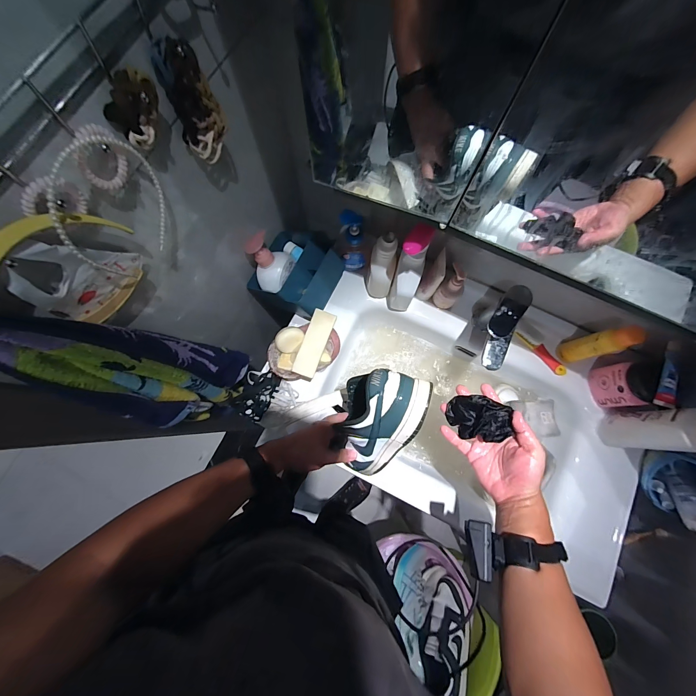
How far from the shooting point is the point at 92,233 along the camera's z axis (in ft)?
1.107

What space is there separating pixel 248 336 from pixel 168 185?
439 millimetres

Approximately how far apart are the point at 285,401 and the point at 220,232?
35.4 centimetres

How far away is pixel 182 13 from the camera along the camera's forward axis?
0.318 m

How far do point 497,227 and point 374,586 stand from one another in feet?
2.710

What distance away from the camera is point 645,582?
2.085 feet

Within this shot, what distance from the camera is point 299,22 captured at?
49.0 centimetres

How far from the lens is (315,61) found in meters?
0.554

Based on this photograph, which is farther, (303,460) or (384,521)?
(384,521)

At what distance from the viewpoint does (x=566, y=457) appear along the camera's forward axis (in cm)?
66.4

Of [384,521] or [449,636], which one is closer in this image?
[449,636]

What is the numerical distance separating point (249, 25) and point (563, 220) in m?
0.583

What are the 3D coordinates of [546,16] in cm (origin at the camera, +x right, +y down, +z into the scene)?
(36.6, -61.2, 56.3)

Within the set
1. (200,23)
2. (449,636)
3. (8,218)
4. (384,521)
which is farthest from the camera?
(384,521)

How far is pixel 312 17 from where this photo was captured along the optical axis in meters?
0.507

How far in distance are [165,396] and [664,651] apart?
39.84 inches

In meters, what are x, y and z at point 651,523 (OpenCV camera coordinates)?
(0.702, 0.407, 0.704)

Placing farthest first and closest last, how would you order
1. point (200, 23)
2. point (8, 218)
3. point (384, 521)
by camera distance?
point (384, 521), point (200, 23), point (8, 218)

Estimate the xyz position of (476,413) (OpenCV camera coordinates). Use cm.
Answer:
(20.3, 10.3, 48.0)

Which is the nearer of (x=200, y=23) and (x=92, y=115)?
(x=92, y=115)

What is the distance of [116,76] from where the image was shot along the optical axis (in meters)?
0.284

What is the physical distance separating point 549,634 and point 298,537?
329mm

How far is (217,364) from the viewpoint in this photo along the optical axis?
1.817 ft
